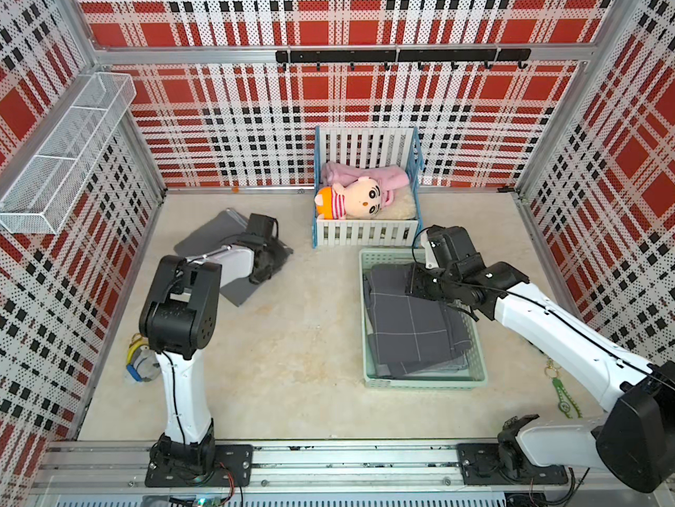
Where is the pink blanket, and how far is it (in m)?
(332, 173), 1.077 m
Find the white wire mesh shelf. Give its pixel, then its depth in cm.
(40, 199), 69.9 cm
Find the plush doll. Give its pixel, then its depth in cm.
(363, 197), 101.6 cm
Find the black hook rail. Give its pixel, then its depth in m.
(385, 56), 0.901 m
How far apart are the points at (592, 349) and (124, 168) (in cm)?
114.1
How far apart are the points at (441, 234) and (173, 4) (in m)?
0.754
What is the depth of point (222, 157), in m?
1.207
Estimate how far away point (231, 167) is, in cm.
124.0
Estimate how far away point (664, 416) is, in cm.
44.9
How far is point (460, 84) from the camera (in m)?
1.015
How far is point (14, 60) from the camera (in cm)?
70.3
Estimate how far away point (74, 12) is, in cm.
82.6
